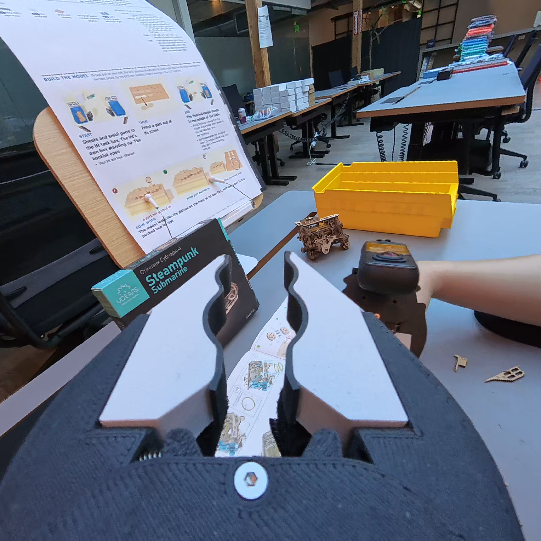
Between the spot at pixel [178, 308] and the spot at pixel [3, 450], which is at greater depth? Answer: the spot at pixel [3, 450]
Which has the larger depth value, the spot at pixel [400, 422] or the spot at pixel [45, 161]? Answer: the spot at pixel [45, 161]
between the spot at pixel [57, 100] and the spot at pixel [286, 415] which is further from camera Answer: the spot at pixel [57, 100]
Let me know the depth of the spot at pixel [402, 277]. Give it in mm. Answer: 223 mm
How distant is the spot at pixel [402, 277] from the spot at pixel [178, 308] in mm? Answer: 183 mm
